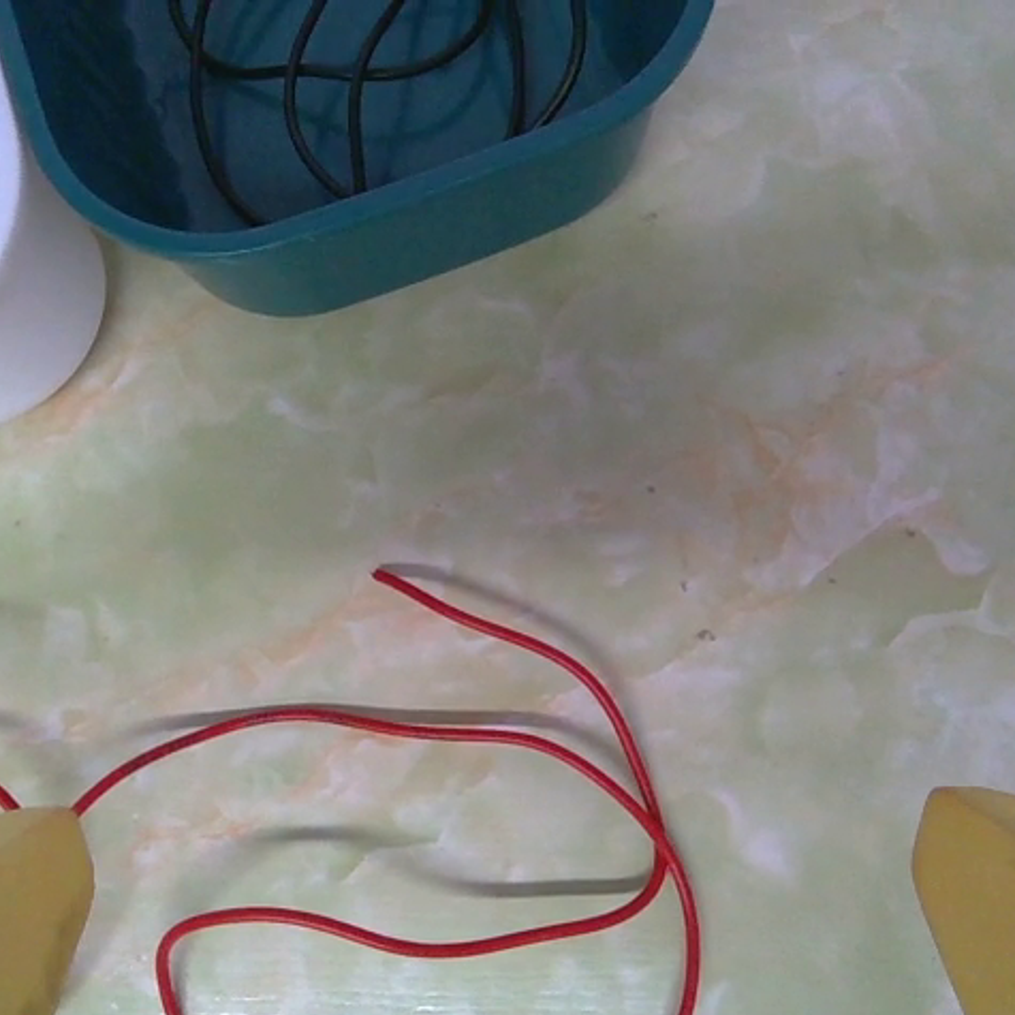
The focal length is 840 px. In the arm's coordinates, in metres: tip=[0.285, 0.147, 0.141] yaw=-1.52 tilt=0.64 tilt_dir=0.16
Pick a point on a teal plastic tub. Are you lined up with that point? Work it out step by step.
Teal plastic tub: at (97, 73)
Where the gripper would land if lowered vertically: (541, 752)
Gap right in the picture ≈ -0.116 m
Gap up in the picture ≈ 0.190 m
Picture right, in the arm's axes = (cos(yaw), sin(yaw)) = (cos(-1.52), sin(-1.52)) = (0.051, -0.999)
Picture up, in the arm's axes = (-sin(yaw), cos(yaw)) = (0.999, 0.051)
Move = gap right × picture right + gap up × picture up = -0.116 × (0.051, -0.999) + 0.190 × (0.999, 0.051) = (0.184, 0.126) m
New position = tip + move = (0.285, 0.147) + (0.184, 0.126) = (0.469, 0.273) m
Distance to move = √(0.184² + 0.126²) = 0.223 m
Lined up (within 0.02 m)? 0.223 ≥ 0.02, so no
